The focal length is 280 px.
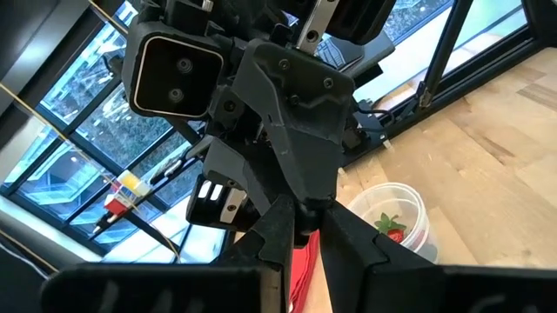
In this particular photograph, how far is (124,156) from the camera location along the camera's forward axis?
11.283 feet

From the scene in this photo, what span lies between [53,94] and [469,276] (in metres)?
4.106

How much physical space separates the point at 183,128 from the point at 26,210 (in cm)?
423.8

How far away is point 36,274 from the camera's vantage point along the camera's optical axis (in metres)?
3.382

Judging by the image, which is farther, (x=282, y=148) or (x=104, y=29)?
(x=104, y=29)

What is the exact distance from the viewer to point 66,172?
11.835 ft

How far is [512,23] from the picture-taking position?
20.78 inches

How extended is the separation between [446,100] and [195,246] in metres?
2.660

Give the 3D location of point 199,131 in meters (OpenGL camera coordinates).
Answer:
(-0.311, 0.106, -1.078)

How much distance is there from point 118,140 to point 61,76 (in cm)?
86.8

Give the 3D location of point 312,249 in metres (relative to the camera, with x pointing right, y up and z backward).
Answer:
(0.051, -0.151, -0.468)

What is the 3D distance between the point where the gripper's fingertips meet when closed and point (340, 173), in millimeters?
492

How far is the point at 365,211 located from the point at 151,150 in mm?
3447

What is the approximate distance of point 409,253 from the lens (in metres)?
0.063

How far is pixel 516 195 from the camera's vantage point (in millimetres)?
330

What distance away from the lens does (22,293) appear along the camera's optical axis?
321.9cm

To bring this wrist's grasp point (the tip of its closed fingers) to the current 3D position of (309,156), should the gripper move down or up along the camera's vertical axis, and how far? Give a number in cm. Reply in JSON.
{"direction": "up", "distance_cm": 2.0}

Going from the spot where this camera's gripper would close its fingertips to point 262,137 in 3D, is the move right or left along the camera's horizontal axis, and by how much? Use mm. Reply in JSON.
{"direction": "left", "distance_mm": 22}

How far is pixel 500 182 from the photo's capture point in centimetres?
35.3

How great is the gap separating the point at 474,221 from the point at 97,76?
142.37 inches

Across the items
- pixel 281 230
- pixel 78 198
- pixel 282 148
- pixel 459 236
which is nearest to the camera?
pixel 281 230

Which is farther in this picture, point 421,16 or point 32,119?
point 32,119

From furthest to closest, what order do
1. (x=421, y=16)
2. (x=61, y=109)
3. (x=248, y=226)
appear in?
(x=61, y=109), (x=421, y=16), (x=248, y=226)

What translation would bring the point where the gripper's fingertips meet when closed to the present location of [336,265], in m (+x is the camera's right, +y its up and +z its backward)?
(0.006, -0.011, 0.030)

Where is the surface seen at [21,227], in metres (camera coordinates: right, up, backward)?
(-3.432, -0.898, -3.685)

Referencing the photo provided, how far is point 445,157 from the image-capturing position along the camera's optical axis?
17.23 inches

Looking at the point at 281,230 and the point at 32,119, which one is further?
the point at 32,119
